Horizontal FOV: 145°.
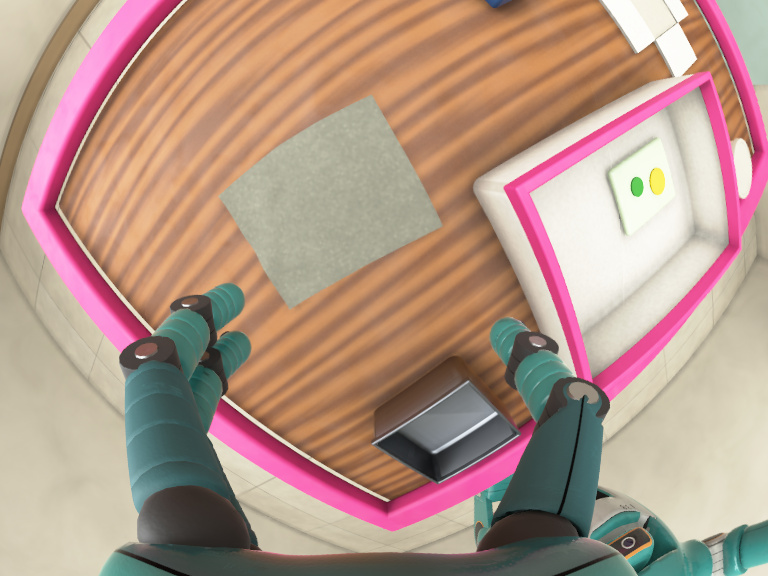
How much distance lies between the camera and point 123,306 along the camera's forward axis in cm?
25.8

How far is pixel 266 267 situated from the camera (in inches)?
10.16

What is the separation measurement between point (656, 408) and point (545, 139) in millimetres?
2264

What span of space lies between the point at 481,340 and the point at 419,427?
0.433 ft

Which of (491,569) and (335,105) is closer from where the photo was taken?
(491,569)

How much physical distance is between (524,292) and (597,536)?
466mm

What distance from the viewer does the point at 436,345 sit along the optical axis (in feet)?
0.986

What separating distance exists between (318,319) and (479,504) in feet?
2.217

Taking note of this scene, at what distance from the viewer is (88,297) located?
22.8cm

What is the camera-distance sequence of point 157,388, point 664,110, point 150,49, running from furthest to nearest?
point 664,110, point 150,49, point 157,388

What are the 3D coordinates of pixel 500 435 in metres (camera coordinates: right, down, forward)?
(0.136, 0.172, 0.308)

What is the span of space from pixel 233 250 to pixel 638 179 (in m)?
0.420

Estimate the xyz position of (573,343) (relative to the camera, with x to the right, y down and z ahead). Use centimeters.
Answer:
(15.0, 4.4, 20.7)

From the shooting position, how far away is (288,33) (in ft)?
0.622

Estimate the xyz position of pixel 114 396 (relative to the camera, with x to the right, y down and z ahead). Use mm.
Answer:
(-1565, 630, 1195)

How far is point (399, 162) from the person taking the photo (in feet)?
0.777

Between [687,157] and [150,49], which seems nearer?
[150,49]

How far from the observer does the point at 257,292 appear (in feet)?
0.890

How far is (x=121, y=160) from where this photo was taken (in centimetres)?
21.2

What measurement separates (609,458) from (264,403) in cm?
221.2

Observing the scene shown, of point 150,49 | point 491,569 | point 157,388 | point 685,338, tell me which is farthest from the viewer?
point 685,338

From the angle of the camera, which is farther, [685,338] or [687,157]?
[685,338]

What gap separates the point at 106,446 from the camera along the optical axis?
1.021 m
